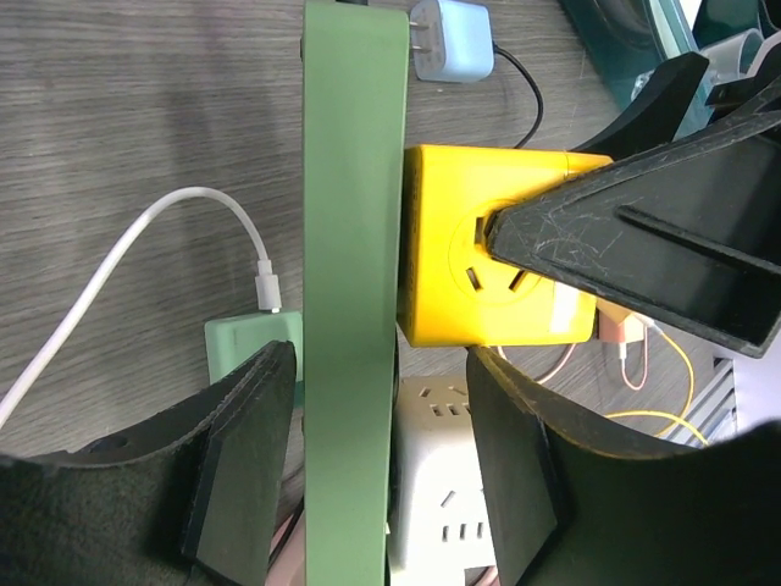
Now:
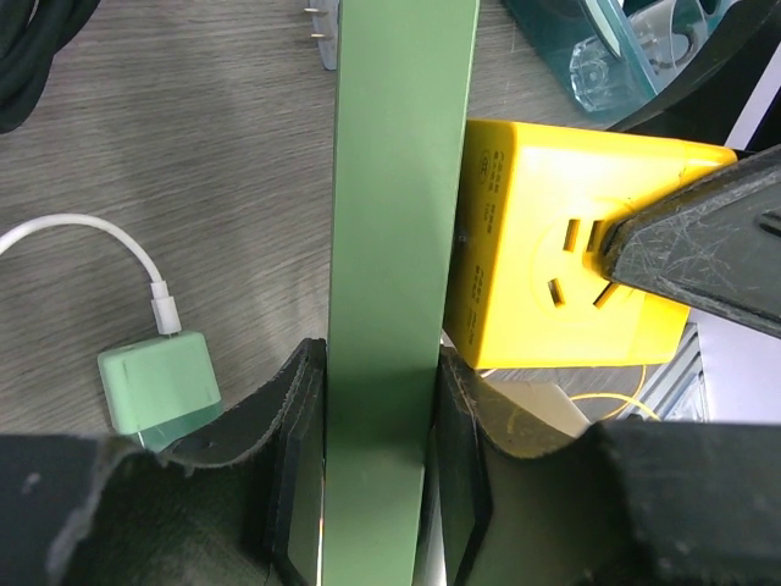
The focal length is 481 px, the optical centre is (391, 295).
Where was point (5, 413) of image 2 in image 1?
[124, 367]
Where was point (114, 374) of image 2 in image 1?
[218, 341]
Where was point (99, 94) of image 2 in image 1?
[228, 84]
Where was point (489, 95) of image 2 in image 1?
[557, 117]
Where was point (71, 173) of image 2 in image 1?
[198, 154]
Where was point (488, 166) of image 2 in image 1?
moved
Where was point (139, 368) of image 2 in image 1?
[247, 337]
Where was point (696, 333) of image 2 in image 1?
[730, 370]
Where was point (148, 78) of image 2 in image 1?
[269, 74]
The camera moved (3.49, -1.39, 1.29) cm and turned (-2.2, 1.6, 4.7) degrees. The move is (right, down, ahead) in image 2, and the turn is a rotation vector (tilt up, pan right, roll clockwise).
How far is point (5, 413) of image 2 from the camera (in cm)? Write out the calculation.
In image 1: (124, 367)
Lens distortion: small
Without the rotation = (124, 367) rotated by (2.2, -1.6, -4.7) degrees = (114, 372)
Parallax in x = 114 - 5 = 109 px
Pixels from centre = 114 - 391 = -277 px
Depth = (focal length × move right - pixels from centre × move ahead) / parallax = (481 × 3.49 - (-277) × 1.29) / 109 = (1678.69 - (-357.33)) / 109 = 2036.02 / 109 = 18.7 cm
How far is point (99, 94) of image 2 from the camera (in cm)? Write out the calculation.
In image 1: (228, 84)
Lens distortion: small
Without the rotation = (228, 84) rotated by (2.2, -1.6, -4.7) degrees = (192, 74)
Parallax in x = 192 - 99 = 93 px
Pixels from centre = 192 - 391 = -199 px
Depth = (focal length × move right - pixels from centre × move ahead) / parallax = (481 × 3.49 - (-199) × 1.29) / 93 = (1678.69 - (-256.71)) / 93 = 1935.4 / 93 = 20.8 cm
